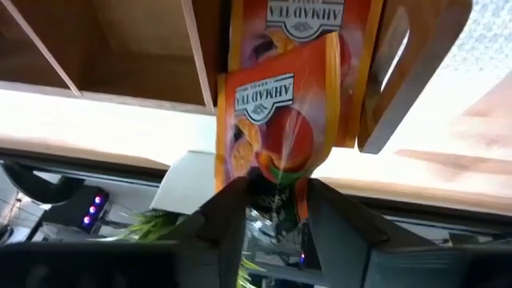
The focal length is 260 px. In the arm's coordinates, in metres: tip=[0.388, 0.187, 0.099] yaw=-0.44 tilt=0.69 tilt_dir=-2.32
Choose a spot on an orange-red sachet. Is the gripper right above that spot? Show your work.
Orange-red sachet: at (275, 120)
Going straight down, the gripper lands at: (281, 191)
Gap right in the picture: about -0.007 m
Gap up in the picture: about 0.025 m
Picture right, in the arm's axes = (cos(yaw), sin(yaw)) = (cos(-0.44), sin(-0.44)) = (0.905, -0.426)
Picture up, in the arm's axes = (-sin(yaw), cos(yaw)) = (0.426, 0.905)
Move = gap right * picture right + gap up * picture up = -0.007 * (0.905, -0.426) + 0.025 * (0.426, 0.905) = (0.004, 0.026) m
Goal = tip + move = (0.388, 0.187) + (0.004, 0.026) = (0.392, 0.213) m
Distance to move = sqrt(0.004^2 + 0.026^2) = 0.026 m
Lined up (within 0.02 m)? 0.026 >= 0.02, so no
